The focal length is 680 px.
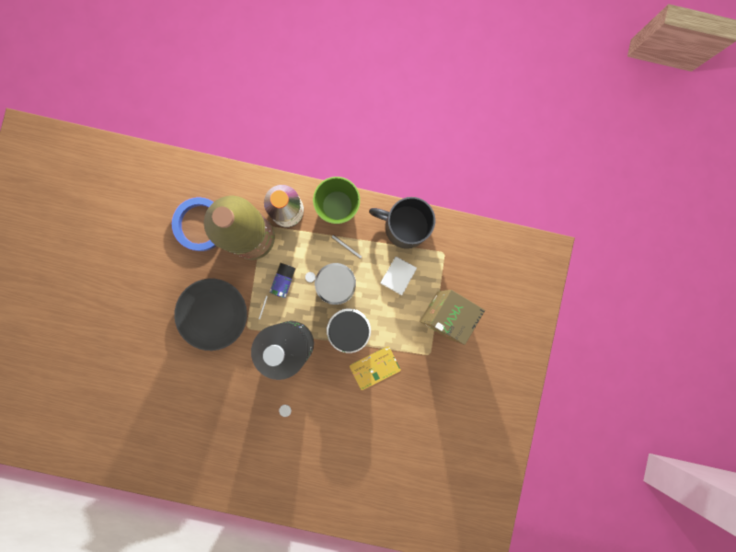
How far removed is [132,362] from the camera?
1.30m

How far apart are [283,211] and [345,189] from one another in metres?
0.16

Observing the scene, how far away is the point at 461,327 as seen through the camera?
113.4cm

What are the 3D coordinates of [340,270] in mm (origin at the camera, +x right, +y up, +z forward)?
(-48, 9, 1209)

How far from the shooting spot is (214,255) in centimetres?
131.5

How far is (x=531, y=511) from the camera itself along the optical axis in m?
2.19

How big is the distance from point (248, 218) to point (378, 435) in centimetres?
51.2

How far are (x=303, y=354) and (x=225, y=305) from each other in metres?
0.30

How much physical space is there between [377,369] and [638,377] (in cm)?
125.8

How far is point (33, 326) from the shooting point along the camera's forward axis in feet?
4.26

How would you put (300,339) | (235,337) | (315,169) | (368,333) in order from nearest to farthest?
(300,339)
(368,333)
(235,337)
(315,169)

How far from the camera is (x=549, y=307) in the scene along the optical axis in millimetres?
1329

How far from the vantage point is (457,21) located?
224.9 cm

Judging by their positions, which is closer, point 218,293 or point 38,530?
point 38,530

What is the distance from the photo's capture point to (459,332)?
1.13 meters

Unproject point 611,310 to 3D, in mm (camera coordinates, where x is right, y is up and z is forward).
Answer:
(796, -113, 2223)

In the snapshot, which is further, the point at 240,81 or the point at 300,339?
the point at 240,81
